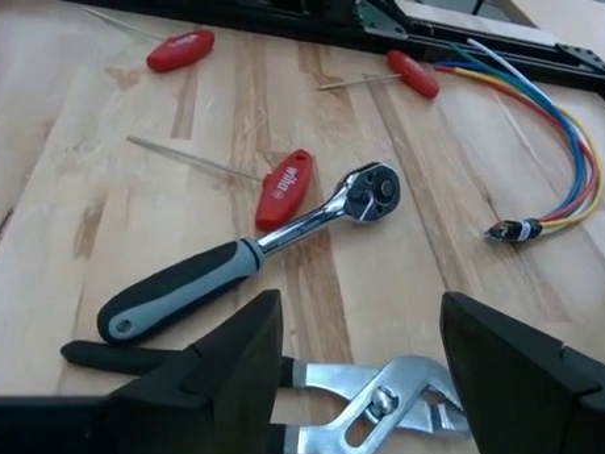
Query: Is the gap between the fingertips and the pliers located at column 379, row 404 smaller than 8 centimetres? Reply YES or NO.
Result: NO.
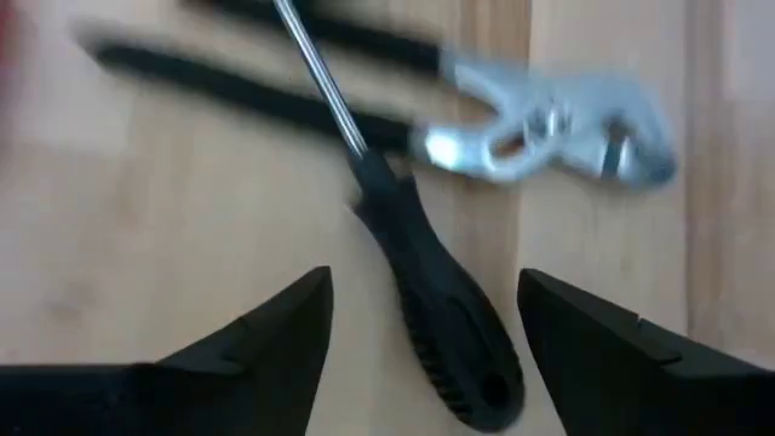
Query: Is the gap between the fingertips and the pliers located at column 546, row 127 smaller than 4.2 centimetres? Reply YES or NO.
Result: NO.
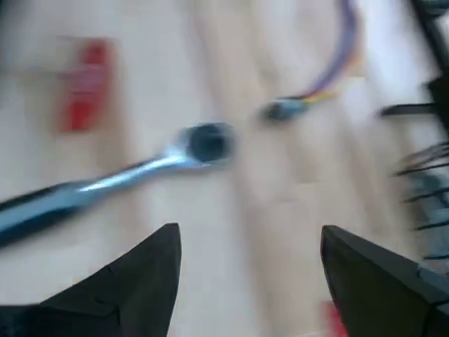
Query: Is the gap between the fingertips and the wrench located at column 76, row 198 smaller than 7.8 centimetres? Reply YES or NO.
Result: NO.
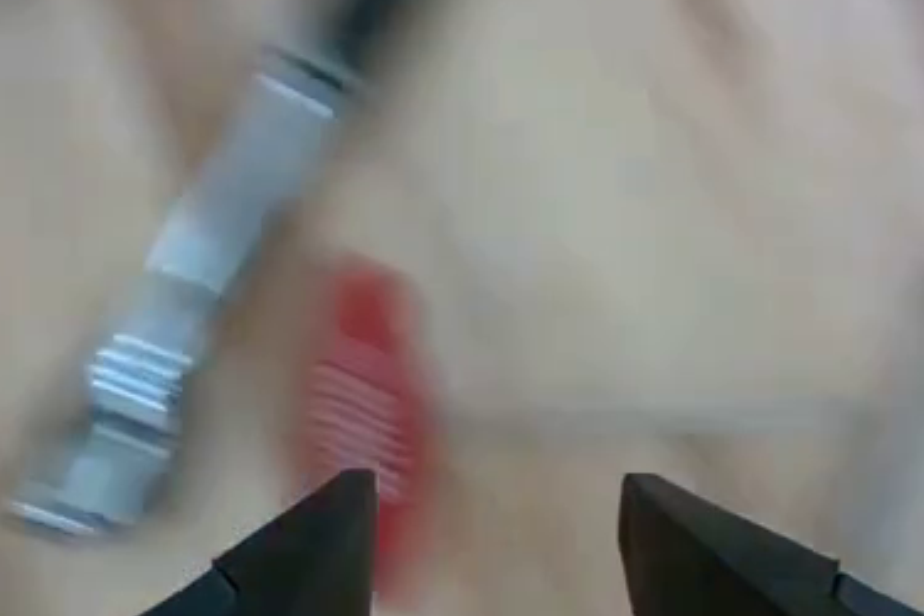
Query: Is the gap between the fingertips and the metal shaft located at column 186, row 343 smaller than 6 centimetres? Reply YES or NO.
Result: NO.
